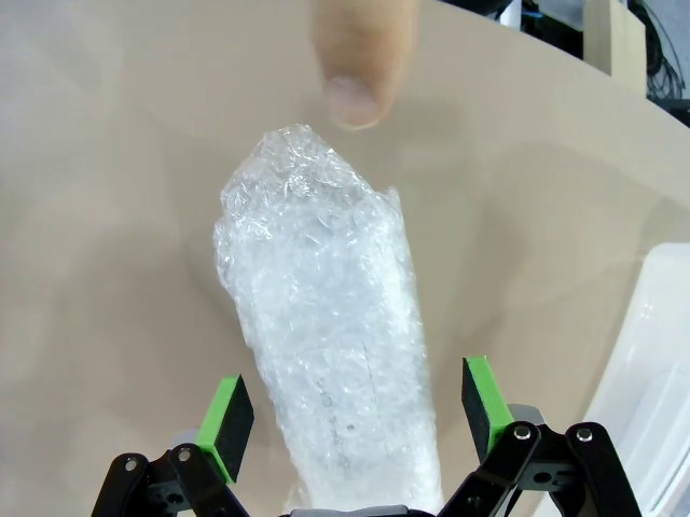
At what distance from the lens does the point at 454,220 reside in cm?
19.6

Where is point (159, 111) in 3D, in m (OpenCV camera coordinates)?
(-0.095, -0.077, 0.169)

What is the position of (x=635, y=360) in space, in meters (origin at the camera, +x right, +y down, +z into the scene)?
(0.180, 0.060, 0.196)

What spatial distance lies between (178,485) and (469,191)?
18.1 cm

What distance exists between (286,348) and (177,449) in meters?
0.045

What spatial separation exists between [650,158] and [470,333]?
6.91 inches

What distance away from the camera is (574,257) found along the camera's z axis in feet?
0.684

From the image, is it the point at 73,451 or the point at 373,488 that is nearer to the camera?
the point at 373,488

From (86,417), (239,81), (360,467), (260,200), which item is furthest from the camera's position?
(86,417)

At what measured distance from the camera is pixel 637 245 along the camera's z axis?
213 millimetres

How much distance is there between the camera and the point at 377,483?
5.17 inches

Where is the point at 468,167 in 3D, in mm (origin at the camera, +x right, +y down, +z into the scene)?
(61, -50, 192)

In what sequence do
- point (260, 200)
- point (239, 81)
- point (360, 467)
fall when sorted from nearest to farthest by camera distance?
point (260, 200)
point (360, 467)
point (239, 81)

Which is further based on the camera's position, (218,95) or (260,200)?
(218,95)

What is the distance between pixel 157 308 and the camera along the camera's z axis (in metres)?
0.189

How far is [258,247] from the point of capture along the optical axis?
0.110m

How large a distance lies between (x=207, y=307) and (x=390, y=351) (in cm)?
11.2

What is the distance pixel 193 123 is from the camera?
17.3 centimetres

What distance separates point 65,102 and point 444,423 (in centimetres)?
28.9

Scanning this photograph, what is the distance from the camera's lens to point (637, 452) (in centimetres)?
16.3

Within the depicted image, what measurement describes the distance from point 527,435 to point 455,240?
0.404 feet

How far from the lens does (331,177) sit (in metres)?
0.107
